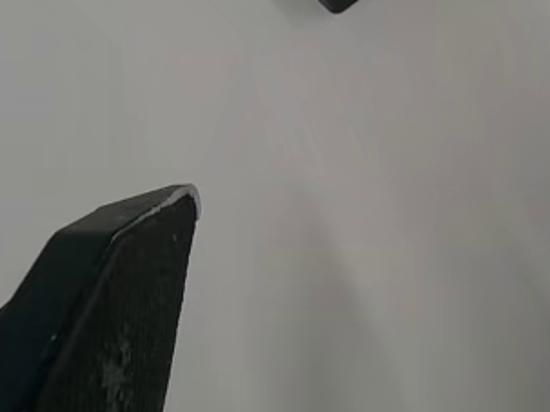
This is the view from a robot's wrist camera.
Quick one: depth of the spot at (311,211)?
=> about 6.1 inches
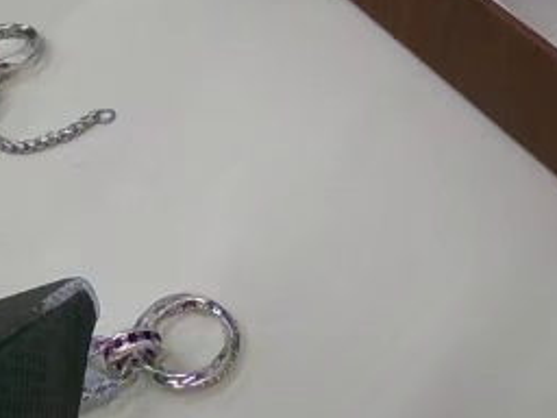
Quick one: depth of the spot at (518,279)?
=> about 6.4 inches
